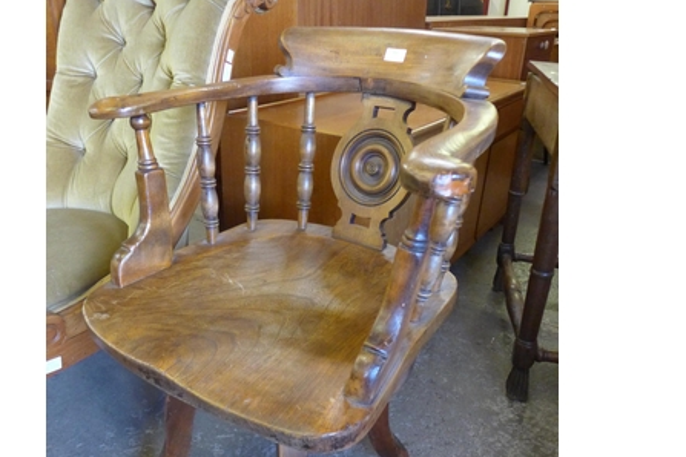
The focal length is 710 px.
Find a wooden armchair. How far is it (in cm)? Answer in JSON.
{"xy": [301, 276], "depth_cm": 113.5}
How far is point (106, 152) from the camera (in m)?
1.436
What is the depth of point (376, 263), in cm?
117.9
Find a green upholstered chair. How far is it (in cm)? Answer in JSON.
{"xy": [129, 57], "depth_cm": 140.2}
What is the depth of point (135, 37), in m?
1.399
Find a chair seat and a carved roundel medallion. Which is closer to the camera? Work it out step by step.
Chair seat: pixel (257, 328), depth ~ 100.8 cm
Carved roundel medallion: pixel (372, 169), depth ~ 119.8 cm
Comparison: 100.8 < 119.8
Closer: chair seat
